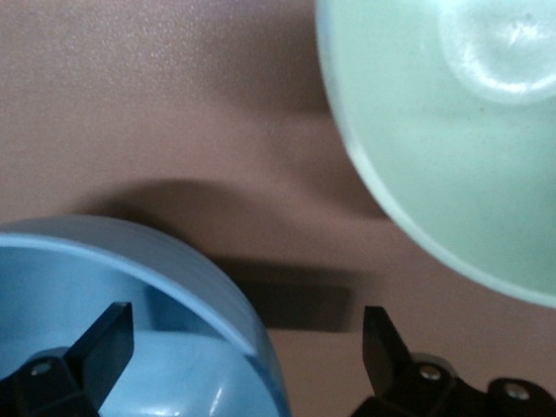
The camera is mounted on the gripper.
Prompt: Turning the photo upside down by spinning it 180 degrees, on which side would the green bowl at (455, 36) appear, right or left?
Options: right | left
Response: left

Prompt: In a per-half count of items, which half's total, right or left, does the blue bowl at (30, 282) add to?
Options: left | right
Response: left

